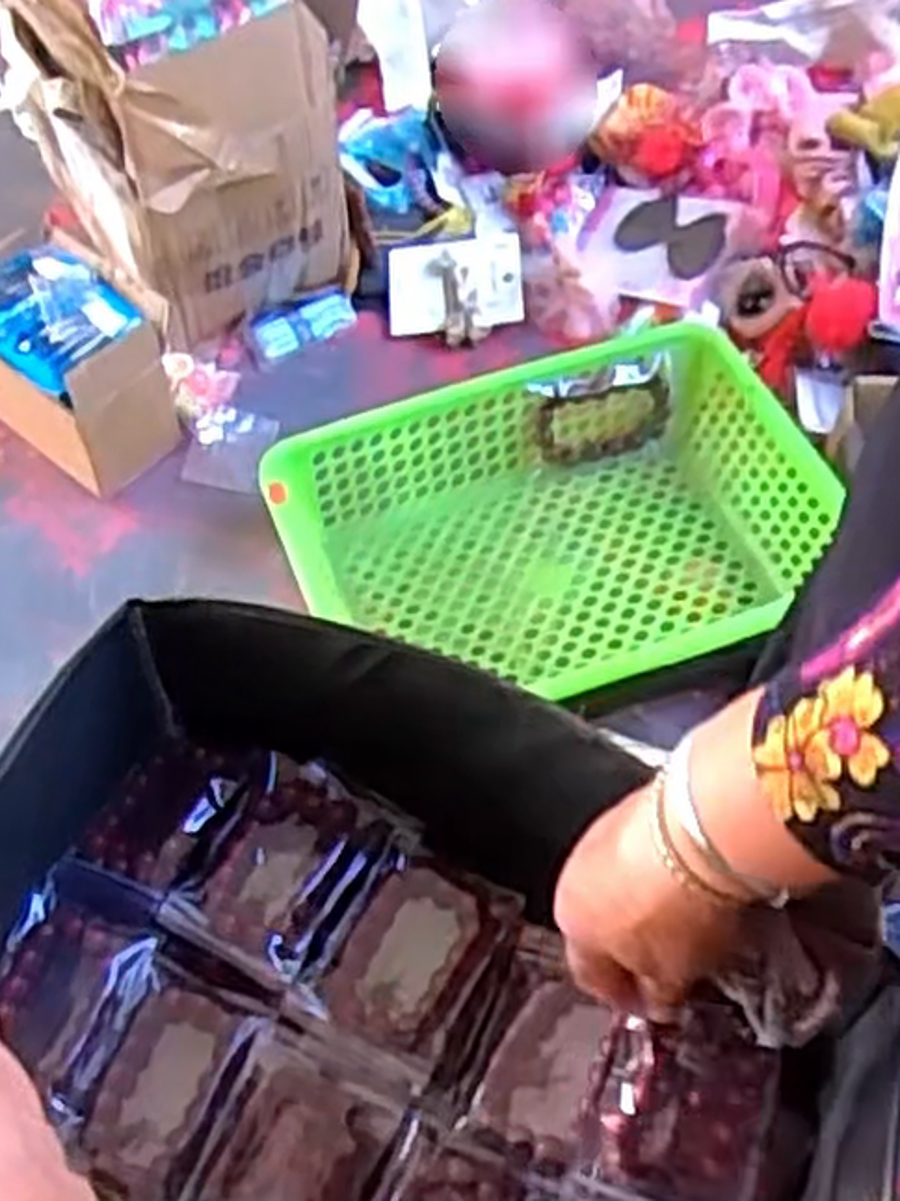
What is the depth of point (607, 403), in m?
0.88
